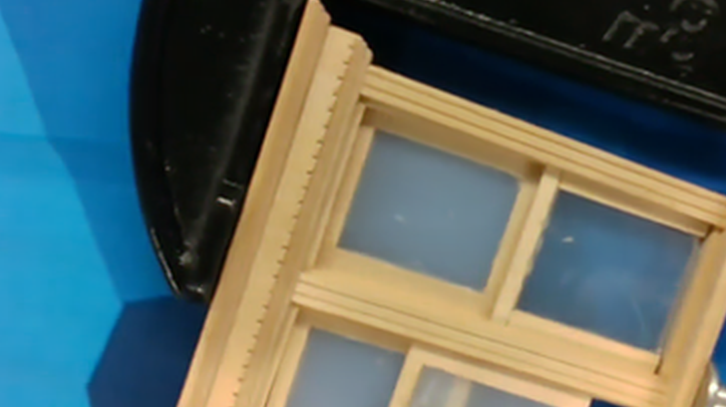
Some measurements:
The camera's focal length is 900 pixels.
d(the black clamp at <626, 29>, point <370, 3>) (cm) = 7.6
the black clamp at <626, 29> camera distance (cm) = 26.4
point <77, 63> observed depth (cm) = 27.5
